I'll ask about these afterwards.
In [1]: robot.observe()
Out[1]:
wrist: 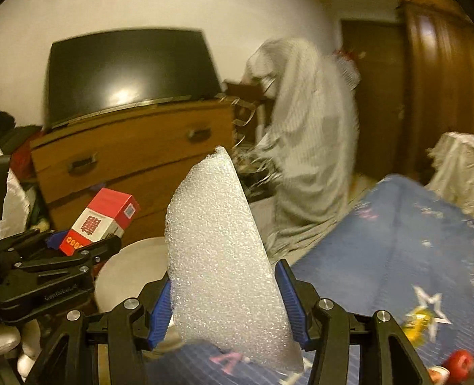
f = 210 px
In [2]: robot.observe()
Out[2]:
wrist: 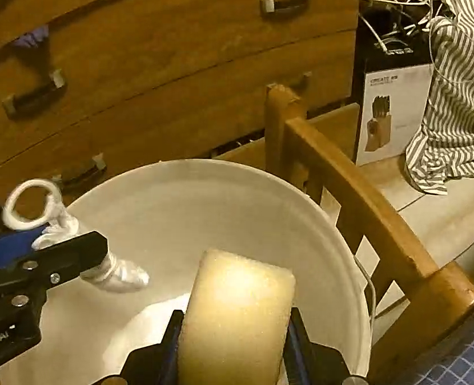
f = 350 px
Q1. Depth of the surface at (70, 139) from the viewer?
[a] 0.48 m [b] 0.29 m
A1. [a]

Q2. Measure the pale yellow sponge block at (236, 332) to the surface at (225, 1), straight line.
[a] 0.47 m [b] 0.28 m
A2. [a]

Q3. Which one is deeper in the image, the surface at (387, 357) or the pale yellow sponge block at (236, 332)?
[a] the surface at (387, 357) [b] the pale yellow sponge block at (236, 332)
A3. [a]

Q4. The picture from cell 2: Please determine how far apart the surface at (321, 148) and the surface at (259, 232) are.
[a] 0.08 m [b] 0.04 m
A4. [a]

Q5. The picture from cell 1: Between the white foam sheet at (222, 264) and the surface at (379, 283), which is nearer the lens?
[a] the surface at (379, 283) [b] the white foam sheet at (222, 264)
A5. [b]

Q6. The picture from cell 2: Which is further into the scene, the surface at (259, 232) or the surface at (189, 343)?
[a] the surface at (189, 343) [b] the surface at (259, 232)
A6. [b]

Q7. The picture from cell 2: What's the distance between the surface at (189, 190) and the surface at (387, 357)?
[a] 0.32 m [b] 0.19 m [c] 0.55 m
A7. [b]

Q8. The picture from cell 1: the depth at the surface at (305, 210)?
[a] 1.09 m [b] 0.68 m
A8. [a]

